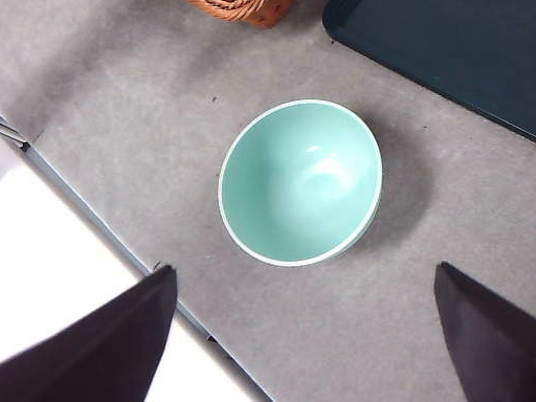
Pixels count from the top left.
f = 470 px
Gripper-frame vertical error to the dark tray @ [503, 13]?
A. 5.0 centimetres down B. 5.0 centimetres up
B
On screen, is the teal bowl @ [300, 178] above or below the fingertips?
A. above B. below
A
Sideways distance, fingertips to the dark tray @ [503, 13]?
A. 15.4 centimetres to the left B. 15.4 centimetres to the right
B
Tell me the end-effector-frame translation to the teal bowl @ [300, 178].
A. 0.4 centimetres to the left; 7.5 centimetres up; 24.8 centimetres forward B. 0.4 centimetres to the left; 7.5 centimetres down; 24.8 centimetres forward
B
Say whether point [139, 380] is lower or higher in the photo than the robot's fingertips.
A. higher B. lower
B
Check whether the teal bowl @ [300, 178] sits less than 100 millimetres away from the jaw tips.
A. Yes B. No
B
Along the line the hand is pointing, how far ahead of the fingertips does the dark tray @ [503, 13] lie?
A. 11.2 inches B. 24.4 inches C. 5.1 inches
A
